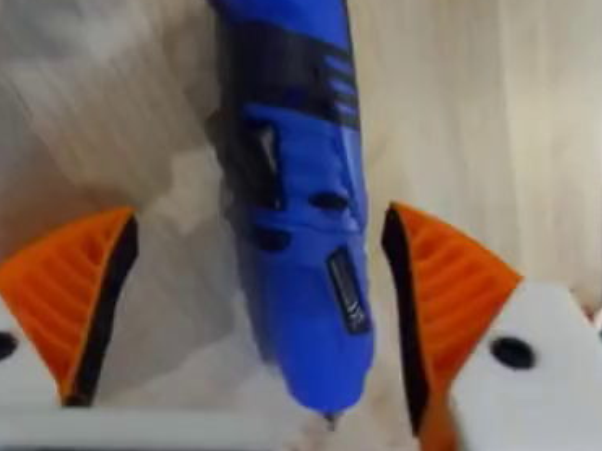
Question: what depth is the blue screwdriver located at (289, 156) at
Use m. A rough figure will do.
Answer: 0.20 meters

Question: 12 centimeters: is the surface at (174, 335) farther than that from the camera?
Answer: Yes

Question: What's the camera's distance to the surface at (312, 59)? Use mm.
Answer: 185 millimeters

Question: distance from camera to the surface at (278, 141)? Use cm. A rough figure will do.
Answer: 19 centimeters

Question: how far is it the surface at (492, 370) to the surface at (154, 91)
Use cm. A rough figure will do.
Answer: 13 centimeters

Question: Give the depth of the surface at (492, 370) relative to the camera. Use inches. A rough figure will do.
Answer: 5 inches

